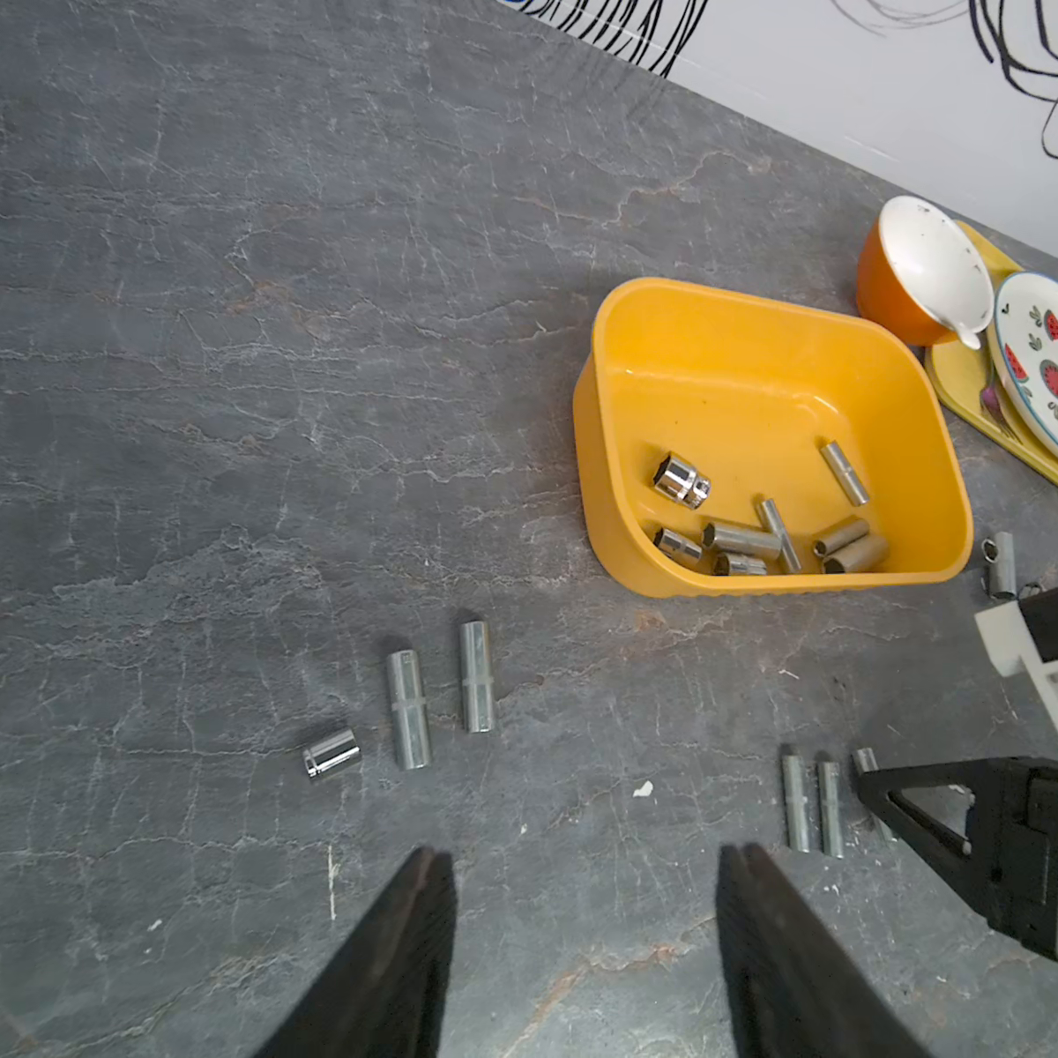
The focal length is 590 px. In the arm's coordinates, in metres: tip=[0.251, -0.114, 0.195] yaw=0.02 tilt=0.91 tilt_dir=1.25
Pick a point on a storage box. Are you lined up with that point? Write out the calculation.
Storage box: at (735, 383)
Where the gripper would land if it went straight down: (414, 812)
Offset right in the image: about 0.187 m
Offset up in the image: about 0.245 m
Image right, in the arm's axes = (cos(yaw), sin(yaw)) = (cos(0.02), sin(0.02)) = (1.000, 0.020)
Image up, in the arm's axes = (-sin(yaw), cos(yaw)) = (-0.020, 1.000)
Move = offset right * image right + offset up * image up = 0.187 * (1.000, 0.020) + 0.245 * (-0.020, 1.000) = (0.182, 0.249) m
New position = tip + move = (0.251, -0.114) + (0.182, 0.249) = (0.433, 0.135) m
Length of the move = sqrt(0.182^2 + 0.249^2) = 0.308 m
Lined up (within 0.02 m)? 0.308 >= 0.02, so no
